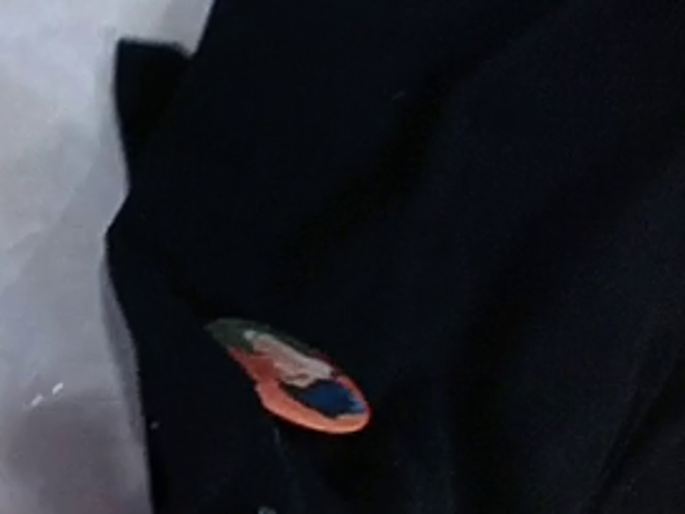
The range from the camera to the surface at (6, 1) is 24.9 cm.
The surface at (332, 179) appears at a camera distance of 27.3 cm.
The camera is separated from the surface at (362, 206) by 27.3 cm.
In this image, the depth of the surface at (309, 354) is roughly 25.3 cm.
The z-distance from the camera to the surface at (382, 94) is 28.8 cm.
